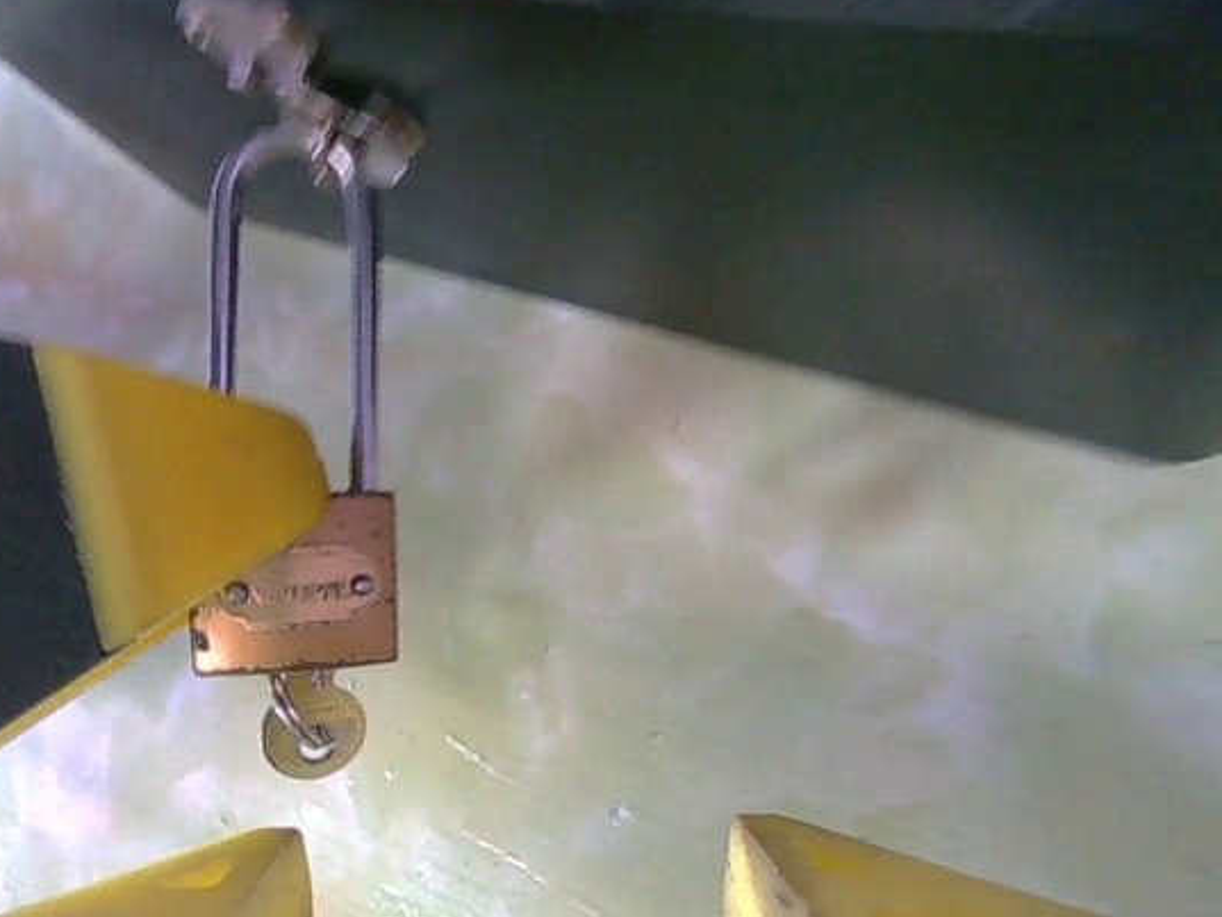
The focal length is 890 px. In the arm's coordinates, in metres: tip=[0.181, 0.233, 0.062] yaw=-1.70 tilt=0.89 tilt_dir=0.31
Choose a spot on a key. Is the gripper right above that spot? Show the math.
Key: pixel (310, 733)
Going straight down, the gripper lands at: (674, 852)
Offset right in the picture: about -0.044 m
Offset up in the picture: about 0.018 m
Picture right, in the arm's axes = (cos(yaw), sin(yaw)) = (cos(-1.70), sin(-1.70)) = (-0.129, -0.992)
Picture up, in the arm's axes = (-sin(yaw), cos(yaw)) = (0.992, -0.129)
Move = offset right * picture right + offset up * picture up = -0.044 * (-0.129, -0.992) + 0.018 * (0.992, -0.129) = (0.024, 0.041) m
New position = tip + move = (0.181, 0.233) + (0.024, 0.041) = (0.205, 0.274) m
Length of the move = sqrt(0.024^2 + 0.041^2) = 0.048 m
Lined up (within 0.02 m)? 0.048 >= 0.02, so no
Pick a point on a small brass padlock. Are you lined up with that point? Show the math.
Small brass padlock: pixel (296, 588)
Going straight down, the gripper lands at: (674, 852)
Offset right in the picture: about -0.037 m
Offset up in the picture: about 0.037 m
Picture right, in the arm's axes = (cos(yaw), sin(yaw)) = (cos(-1.70), sin(-1.70)) = (-0.129, -0.992)
Picture up, in the arm's axes = (-sin(yaw), cos(yaw)) = (0.992, -0.129)
Move = offset right * picture right + offset up * picture up = -0.037 * (-0.129, -0.992) + 0.037 * (0.992, -0.129) = (0.041, 0.032) m
New position = tip + move = (0.181, 0.233) + (0.041, 0.032) = (0.222, 0.265) m
Length of the move = sqrt(0.041^2 + 0.032^2) = 0.052 m
Lined up (within 0.02 m)? 0.052 >= 0.02, so no
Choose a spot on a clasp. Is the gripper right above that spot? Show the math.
Clasp: pixel (299, 105)
Going straight down, the gripper lands at: (674, 852)
Offset right in the picture: about -0.024 m
Offset up in the picture: about 0.102 m
Picture right, in the arm's axes = (cos(yaw), sin(yaw)) = (cos(-1.70), sin(-1.70)) = (-0.129, -0.992)
Picture up, in the arm's axes = (-sin(yaw), cos(yaw)) = (0.992, -0.129)
Move = offset right * picture right + offset up * picture up = -0.024 * (-0.129, -0.992) + 0.102 * (0.992, -0.129) = (0.104, 0.011) m
New position = tip + move = (0.181, 0.233) + (0.104, 0.011) = (0.285, 0.244) m
Length of the move = sqrt(0.104^2 + 0.011^2) = 0.105 m
Lined up (within 0.02 m)? 0.105 >= 0.02, so no
